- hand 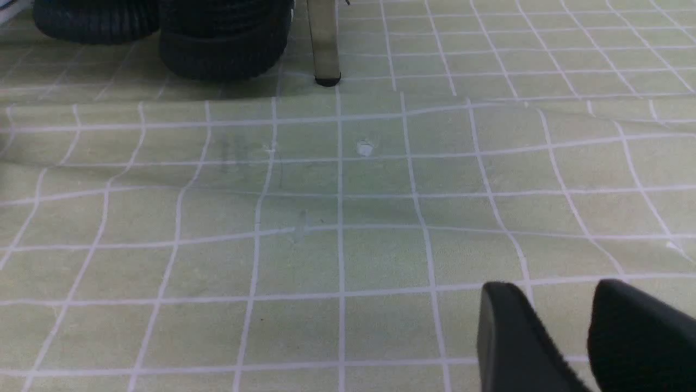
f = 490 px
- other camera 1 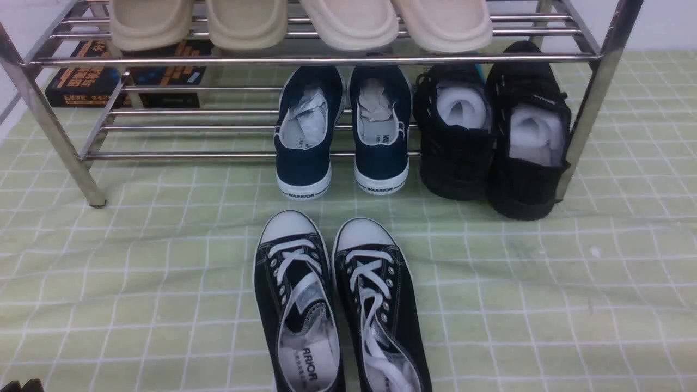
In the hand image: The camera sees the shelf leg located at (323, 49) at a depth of 39.0cm.
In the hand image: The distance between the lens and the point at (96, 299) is 26.1cm.
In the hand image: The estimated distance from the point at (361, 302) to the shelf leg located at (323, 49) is 22.2cm.
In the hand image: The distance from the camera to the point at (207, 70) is 33.4cm.
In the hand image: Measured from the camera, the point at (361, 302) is 25.4cm away.
